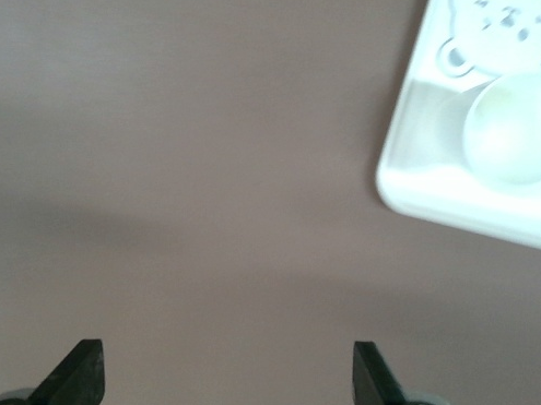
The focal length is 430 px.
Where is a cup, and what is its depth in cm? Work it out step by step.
Pixel: (525, 126)
Edges: (522, 73), (522, 185)
Apparent size = 185 - 73 = 112 px
Actual size ≈ 8.9 cm
Distance = focal length × actual size / apparent size = 430 × 8.9 / 112 = 34.2 cm
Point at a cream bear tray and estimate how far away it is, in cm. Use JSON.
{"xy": [515, 6], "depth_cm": 33.3}
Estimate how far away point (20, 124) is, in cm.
34.7
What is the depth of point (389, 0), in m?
0.333
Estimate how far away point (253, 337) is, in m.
0.384
